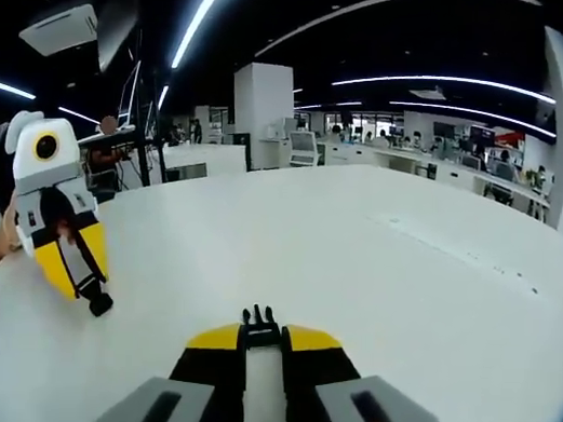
[request] If you stretched a string from pixel column 349, row 90 straight to pixel column 272, row 93, how long would it be?
A) 3.78 m B) 7.10 m C) 2.01 m D) 13.33 m
[reply] C
[request] Estimate the real-world distance between pixel column 153, row 322 and pixel column 289, row 126.
A) 20.70 m B) 4.29 m C) 9.42 m D) 1.95 m
[reply] B
[request] Estimate the camera's range to pixel column 412, row 167.
A) 2.57 m B) 4.56 m
[reply] A
[request] Can you tell how far pixel column 153, row 322 is from the camera?
A) 0.06 m B) 0.09 m C) 0.13 m
[reply] C
[request] the depth at pixel column 289, row 126?
A) 7.66 m B) 4.08 m
[reply] B
[request] Tell me if pixel column 187, row 69 is nearer to the camera than 10 m.
A) Yes B) No
[reply] A
[request] What's the depth to pixel column 254, row 131?
A) 4.63 m B) 2.11 m
[reply] A
[request] Estimate depth: pixel column 272, row 93.
A) 7.90 m B) 4.58 m
[reply] B
